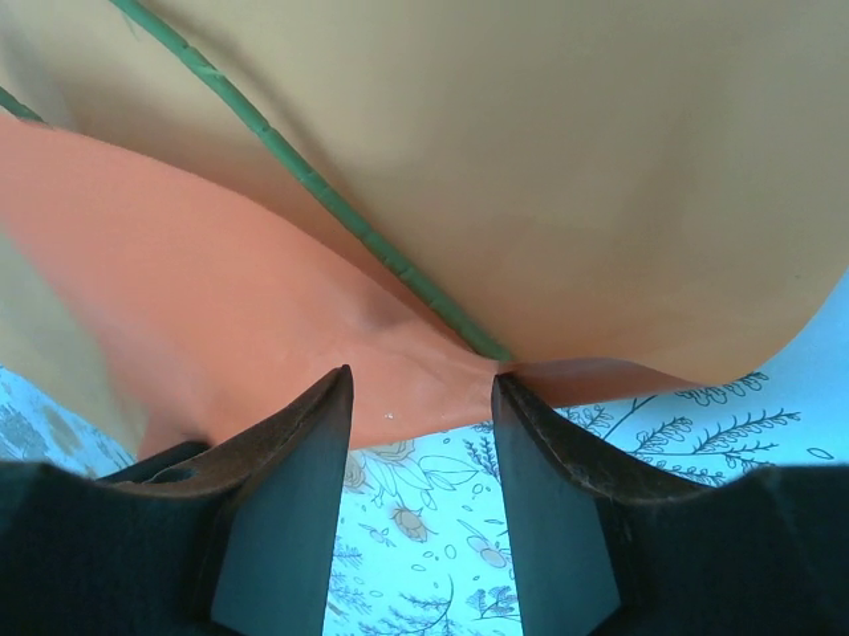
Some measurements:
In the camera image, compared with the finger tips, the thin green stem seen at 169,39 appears higher.
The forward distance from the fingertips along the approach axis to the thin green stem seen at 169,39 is 0.071 m.
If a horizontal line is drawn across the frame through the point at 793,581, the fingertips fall above it.
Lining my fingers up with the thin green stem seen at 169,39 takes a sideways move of 0.071 m left.
